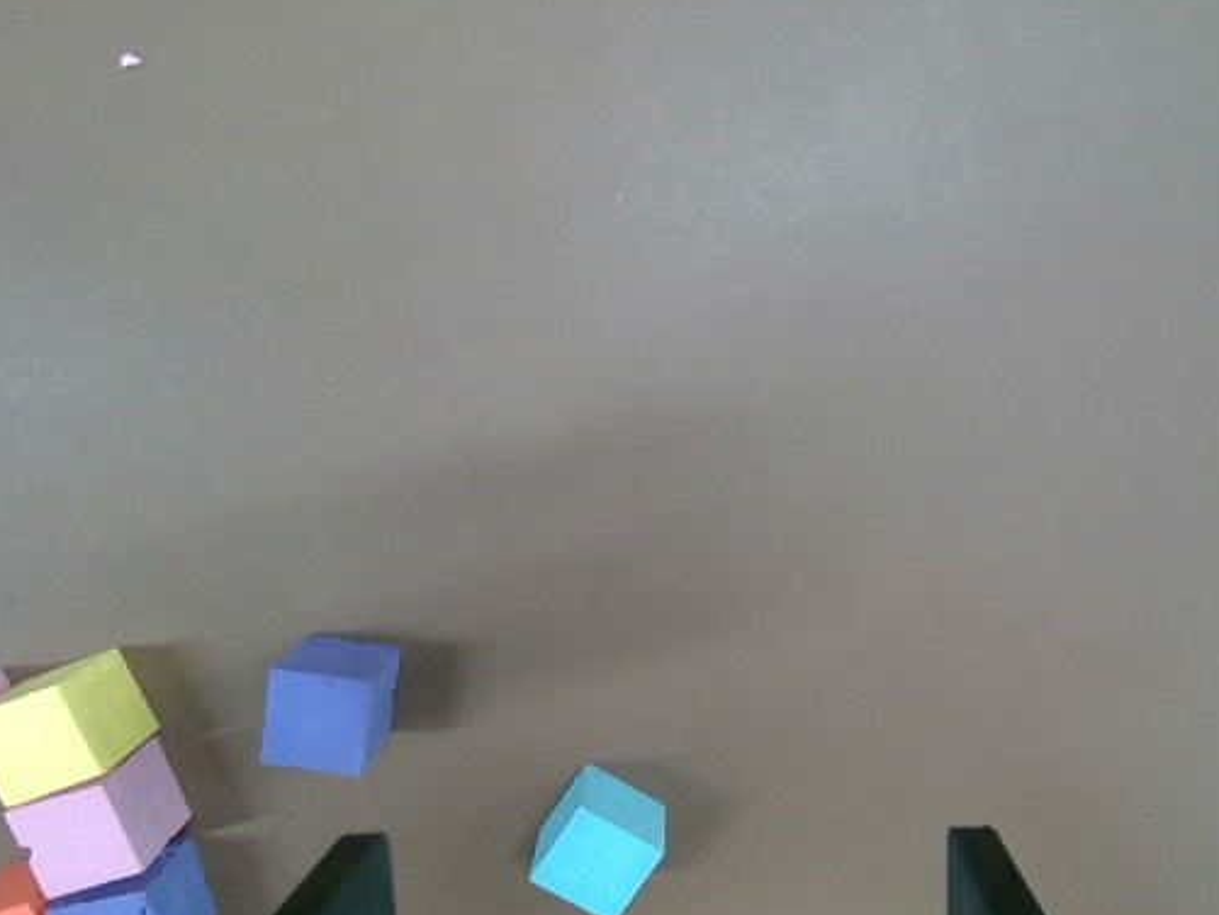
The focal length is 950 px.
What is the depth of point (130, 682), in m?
0.582
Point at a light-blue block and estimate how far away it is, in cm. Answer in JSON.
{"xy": [602, 835], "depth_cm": 56.6}
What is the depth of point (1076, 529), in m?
0.601
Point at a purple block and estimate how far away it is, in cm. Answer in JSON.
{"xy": [88, 835], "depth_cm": 54.2}
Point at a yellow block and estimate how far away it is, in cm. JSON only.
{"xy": [62, 726], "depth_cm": 52.9}
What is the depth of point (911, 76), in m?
0.536
